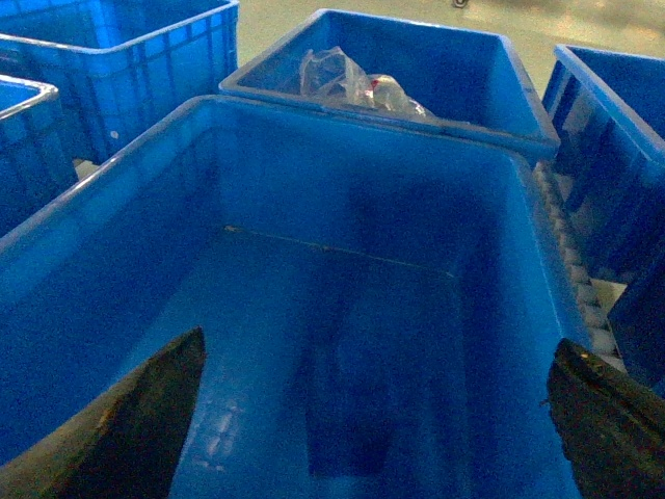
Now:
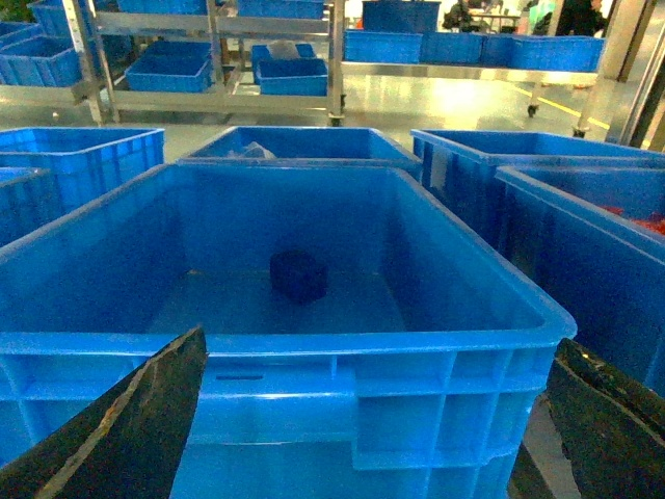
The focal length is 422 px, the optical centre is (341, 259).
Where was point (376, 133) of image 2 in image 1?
[506, 50]
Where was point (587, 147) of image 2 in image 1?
out of view
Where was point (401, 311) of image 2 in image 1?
[467, 360]
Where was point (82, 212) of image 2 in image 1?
[35, 227]
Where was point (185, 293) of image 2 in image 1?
[215, 263]
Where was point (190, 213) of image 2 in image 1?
[231, 162]
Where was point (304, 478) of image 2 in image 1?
out of view
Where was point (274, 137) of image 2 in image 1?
[372, 29]
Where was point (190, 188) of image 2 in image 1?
[233, 132]
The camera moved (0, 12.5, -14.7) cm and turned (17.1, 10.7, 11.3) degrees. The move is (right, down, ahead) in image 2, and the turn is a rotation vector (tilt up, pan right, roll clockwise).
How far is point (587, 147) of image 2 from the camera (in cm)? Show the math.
Match in image 1: out of view, so can't triangulate
Estimated depth ≈ 87.4 cm
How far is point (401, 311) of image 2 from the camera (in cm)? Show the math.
Match in image 1: (467, 360)
Lens distortion: small
Corrected for the turn = (467, 360) rotated by (-17.1, -10.7, -11.3) degrees = (425, 477)
Disparity in y = 477 - 311 = 166 px
Pixels from centre = 477 - 259 = 218 px
Depth = (focal length × move down - pixels from centre × move ahead) / disparity = (422 × 12.5 - 218 × (-14.7)) / 166 = (5275 - (-3204.6)) / 166 = 8479.6 / 166 = 51.1 cm
